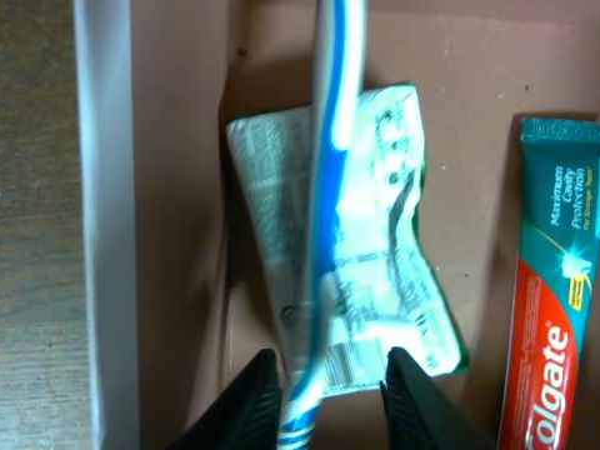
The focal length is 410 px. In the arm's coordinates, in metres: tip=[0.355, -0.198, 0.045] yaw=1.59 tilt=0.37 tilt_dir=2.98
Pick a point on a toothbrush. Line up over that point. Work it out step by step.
Toothbrush: pixel (334, 149)
Where the gripper would land: (328, 341)
Gap right in the picture ≈ 0.001 m
Gap up in the picture ≈ 0.053 m
Picture right, in the arm's axes = (cos(yaw), sin(yaw)) = (cos(1.59), sin(1.59)) = (-0.019, 1.000)
Picture up, in the arm's axes = (-sin(yaw), cos(yaw)) = (-1.000, -0.019)
Move = gap right · picture right + gap up · picture up = 0.001 · (-0.019, 1.000) + 0.053 · (-1.000, -0.019) = (-0.053, 0.000) m
Target = tip + move = (0.355, -0.198) + (-0.053, 0.000) = (0.302, -0.198) m
Length of the move = √((-0.053)² + 0.000²) = 0.053 m
Already lined up (within 0.02 m)? 0.053 ≥ 0.02, so no
